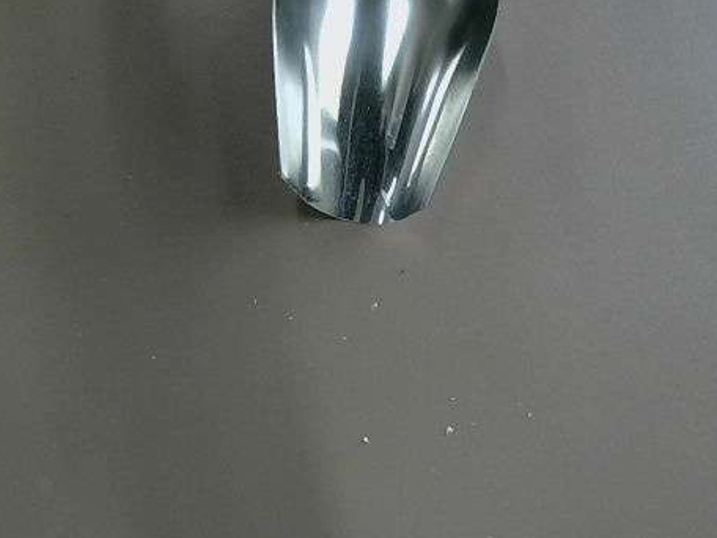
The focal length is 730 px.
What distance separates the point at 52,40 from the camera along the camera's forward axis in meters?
0.354

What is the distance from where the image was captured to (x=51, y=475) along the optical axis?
0.353 metres

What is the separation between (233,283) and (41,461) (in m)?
0.121

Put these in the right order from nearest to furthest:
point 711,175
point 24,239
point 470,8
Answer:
1. point 470,8
2. point 711,175
3. point 24,239

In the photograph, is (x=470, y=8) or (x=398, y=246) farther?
(x=398, y=246)

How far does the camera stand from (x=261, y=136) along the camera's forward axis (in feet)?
1.139

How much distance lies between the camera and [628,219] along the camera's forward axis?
33.5 cm

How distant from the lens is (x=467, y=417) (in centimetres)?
34.0

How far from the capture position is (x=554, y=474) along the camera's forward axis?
33.7 centimetres

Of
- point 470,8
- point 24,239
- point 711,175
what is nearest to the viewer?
point 470,8

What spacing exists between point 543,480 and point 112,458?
201 millimetres

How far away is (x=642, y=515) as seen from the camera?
334 mm

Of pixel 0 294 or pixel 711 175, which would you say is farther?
pixel 0 294

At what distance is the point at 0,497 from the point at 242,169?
0.190 metres

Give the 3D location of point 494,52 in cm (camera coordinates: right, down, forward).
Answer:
(6.5, -10.3, 34.0)

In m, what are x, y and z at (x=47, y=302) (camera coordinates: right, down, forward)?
(-0.145, 0.016, 0.353)

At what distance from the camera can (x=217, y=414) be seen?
34.8 cm

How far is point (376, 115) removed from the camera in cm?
32.4

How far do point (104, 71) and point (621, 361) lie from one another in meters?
0.280

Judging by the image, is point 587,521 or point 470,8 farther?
point 587,521

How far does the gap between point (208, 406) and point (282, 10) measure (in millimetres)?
183

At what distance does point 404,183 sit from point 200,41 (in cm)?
12.1

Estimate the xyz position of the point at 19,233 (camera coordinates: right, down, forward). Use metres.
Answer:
(-0.159, -0.017, 0.355)
